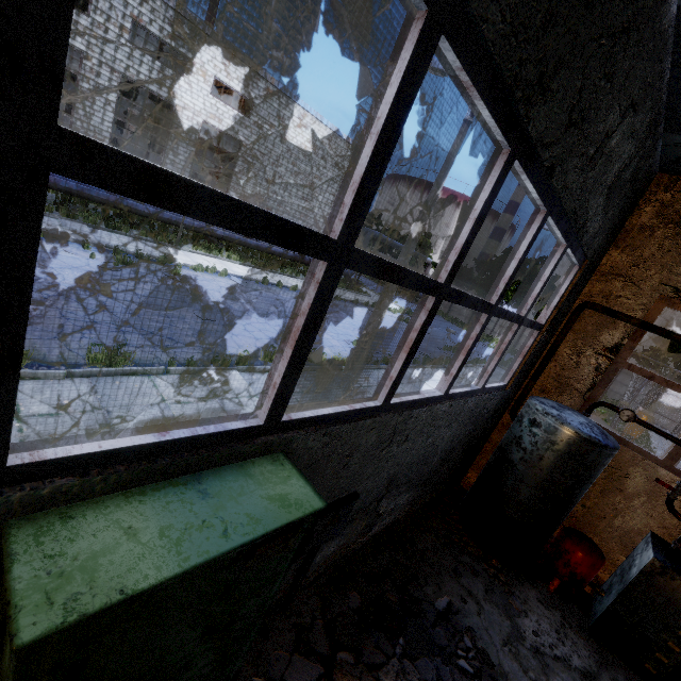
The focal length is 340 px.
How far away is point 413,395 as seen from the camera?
12.0 feet

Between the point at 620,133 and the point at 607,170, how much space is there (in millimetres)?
397

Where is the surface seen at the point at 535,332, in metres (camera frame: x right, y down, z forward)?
(3.34, -0.14, 5.82)

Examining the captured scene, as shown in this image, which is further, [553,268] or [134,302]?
[134,302]

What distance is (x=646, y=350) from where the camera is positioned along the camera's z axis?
31000 millimetres

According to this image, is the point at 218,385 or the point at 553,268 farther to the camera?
the point at 218,385

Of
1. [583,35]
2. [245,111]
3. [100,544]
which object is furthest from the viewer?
[245,111]

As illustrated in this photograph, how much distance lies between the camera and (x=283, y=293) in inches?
719

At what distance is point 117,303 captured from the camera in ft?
30.3

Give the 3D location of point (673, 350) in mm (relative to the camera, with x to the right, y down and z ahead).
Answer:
(30670, 932, 31406)

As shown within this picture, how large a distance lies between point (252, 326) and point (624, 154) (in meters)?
10.2

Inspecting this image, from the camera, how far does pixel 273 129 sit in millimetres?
24516

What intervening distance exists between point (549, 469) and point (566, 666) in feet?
8.15

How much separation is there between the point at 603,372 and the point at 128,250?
15.7 m

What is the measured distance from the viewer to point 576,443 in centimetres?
515

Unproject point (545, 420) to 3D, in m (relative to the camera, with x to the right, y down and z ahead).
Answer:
(3.27, 1.28, 5.44)

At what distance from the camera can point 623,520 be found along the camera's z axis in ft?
19.1

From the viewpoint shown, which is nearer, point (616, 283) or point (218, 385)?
point (616, 283)

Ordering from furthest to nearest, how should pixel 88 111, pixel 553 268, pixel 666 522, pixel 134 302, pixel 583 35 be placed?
pixel 88 111 > pixel 134 302 > pixel 666 522 > pixel 553 268 > pixel 583 35

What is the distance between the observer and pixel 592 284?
6266mm

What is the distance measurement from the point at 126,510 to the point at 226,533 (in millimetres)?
451

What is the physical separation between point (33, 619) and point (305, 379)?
8.59m

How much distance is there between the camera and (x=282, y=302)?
1634 centimetres
